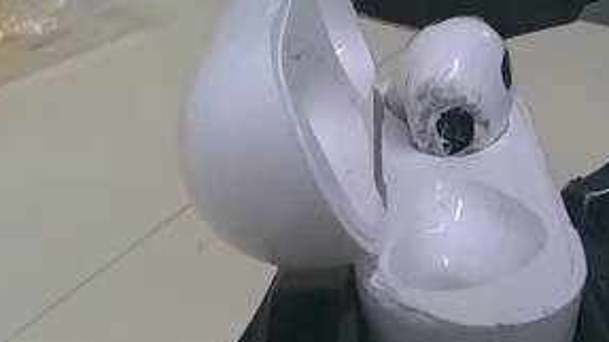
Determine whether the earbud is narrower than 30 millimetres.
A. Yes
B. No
A.
